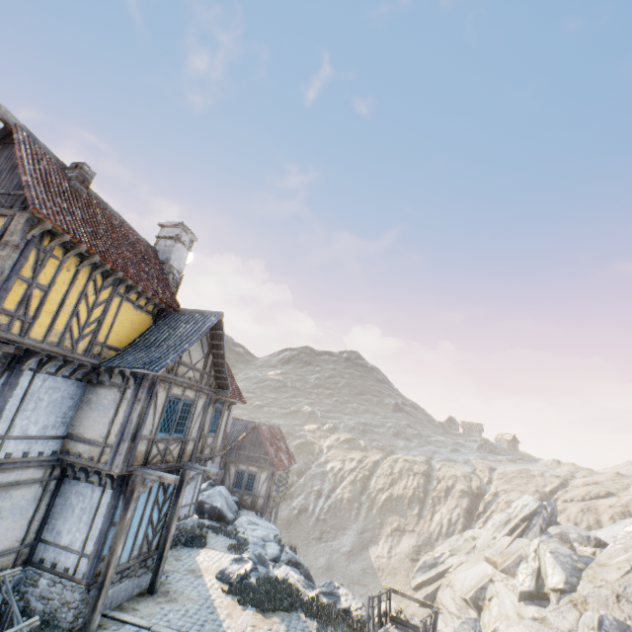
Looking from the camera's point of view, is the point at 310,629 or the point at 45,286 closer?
the point at 45,286

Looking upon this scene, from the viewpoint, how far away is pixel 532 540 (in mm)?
30375

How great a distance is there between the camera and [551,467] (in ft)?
210

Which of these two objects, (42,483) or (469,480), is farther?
(469,480)

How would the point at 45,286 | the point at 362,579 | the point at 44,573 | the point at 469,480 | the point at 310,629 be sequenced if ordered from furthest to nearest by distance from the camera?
the point at 469,480, the point at 362,579, the point at 310,629, the point at 44,573, the point at 45,286

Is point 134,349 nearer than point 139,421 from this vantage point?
No

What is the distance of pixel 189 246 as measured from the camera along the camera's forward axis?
16594 mm

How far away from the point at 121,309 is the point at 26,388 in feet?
11.3

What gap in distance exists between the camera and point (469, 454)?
73.6m

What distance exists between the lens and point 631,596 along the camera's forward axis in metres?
20.8

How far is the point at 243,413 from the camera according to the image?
3046 inches

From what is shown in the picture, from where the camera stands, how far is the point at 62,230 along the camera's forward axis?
27.3 ft

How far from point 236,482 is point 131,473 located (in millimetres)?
15956

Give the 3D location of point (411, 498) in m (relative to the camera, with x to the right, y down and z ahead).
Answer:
(14.69, 28.09, 48.72)

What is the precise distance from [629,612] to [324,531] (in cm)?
3045

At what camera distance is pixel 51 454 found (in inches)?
383

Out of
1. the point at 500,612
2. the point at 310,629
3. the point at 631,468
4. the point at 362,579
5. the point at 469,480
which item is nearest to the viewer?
the point at 310,629

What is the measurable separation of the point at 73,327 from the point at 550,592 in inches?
1409

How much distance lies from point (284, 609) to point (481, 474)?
58477mm

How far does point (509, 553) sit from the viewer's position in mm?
30922

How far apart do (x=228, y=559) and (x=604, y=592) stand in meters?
26.4

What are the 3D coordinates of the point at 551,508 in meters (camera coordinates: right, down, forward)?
(23.97, 19.54, 32.16)

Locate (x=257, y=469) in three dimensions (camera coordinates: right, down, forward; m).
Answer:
(-4.47, 11.69, 24.05)
